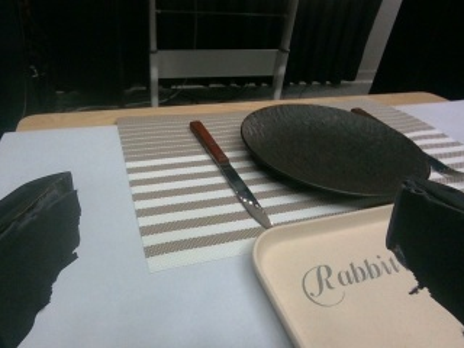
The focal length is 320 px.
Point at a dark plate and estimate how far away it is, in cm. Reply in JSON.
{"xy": [328, 147], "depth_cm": 38.2}
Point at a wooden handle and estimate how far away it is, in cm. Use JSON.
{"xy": [197, 128], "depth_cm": 40.1}
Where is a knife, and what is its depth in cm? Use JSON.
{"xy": [244, 195], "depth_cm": 30.5}
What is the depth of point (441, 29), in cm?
124.1
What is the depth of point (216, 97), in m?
2.170
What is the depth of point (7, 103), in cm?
129.0
